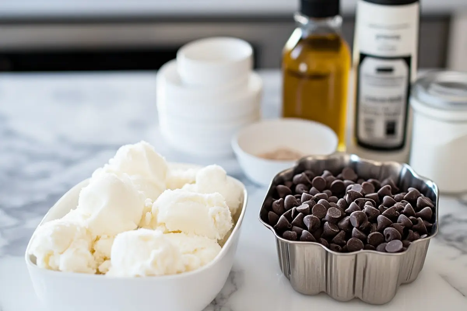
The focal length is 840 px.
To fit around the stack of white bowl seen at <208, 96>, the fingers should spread 3.9 inches.
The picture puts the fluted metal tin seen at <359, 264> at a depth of 21.2 inches.
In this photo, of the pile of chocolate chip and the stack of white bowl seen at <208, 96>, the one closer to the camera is the pile of chocolate chip.
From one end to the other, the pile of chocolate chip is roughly 4.4 inches.
